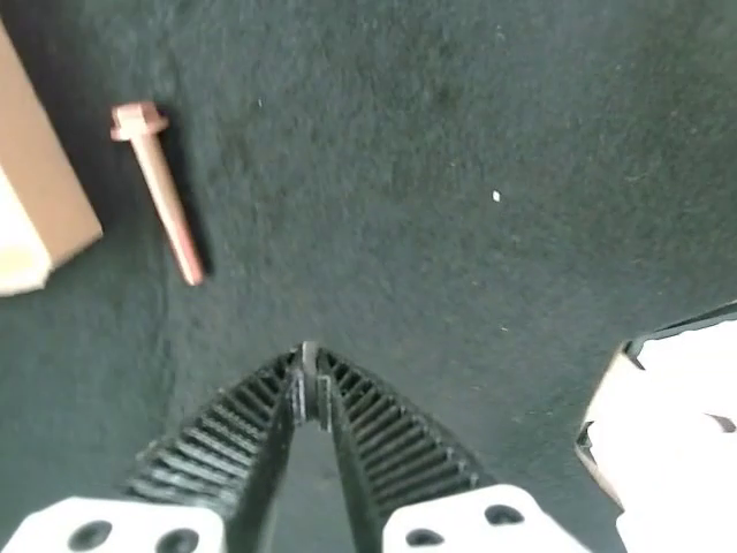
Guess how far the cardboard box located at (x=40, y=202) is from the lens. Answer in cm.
Roughly 19.9 cm
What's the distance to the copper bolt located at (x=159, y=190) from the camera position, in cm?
Roughly 21.0 cm
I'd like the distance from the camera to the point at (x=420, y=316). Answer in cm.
Roughly 23.5 cm
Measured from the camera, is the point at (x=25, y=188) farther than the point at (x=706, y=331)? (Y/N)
N
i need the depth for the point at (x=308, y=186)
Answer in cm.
Roughly 21.6 cm
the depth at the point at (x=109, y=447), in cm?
Roughly 27.9 cm
